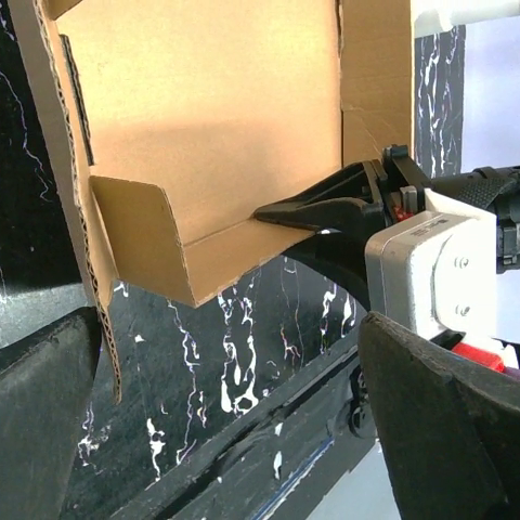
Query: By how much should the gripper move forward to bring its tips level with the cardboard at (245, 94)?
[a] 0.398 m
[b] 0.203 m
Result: b
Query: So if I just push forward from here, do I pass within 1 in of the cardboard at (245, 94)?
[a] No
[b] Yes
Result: a
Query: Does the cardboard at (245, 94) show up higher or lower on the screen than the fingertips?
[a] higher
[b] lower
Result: a
